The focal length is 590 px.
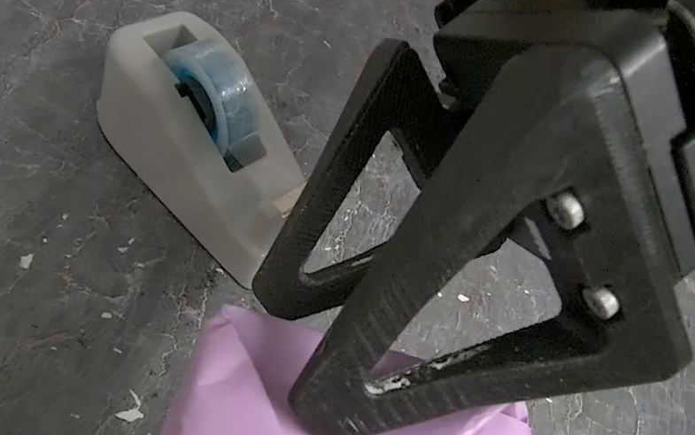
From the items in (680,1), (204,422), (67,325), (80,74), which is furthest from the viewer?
(80,74)

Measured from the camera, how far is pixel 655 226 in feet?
0.342

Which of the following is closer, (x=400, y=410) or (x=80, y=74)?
(x=400, y=410)

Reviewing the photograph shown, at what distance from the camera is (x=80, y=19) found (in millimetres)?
341

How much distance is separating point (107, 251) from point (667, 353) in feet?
0.760

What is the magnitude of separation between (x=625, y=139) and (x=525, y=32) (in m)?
0.030

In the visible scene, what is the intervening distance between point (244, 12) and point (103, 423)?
25.4 cm

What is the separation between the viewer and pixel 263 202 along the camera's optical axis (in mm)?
265

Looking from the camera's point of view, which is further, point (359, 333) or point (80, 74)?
point (80, 74)

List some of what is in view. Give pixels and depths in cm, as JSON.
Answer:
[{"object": "tape dispenser", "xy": [195, 135], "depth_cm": 27.1}]

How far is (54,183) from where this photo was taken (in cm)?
28.1

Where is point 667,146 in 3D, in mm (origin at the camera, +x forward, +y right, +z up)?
(101, 55, 11)

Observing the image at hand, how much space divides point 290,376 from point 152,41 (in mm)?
200

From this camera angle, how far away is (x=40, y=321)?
243mm

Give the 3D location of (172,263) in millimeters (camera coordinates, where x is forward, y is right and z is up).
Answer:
(278, -80, -21)

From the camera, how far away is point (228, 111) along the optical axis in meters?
0.265

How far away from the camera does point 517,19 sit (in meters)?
0.125

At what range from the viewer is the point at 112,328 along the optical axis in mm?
251
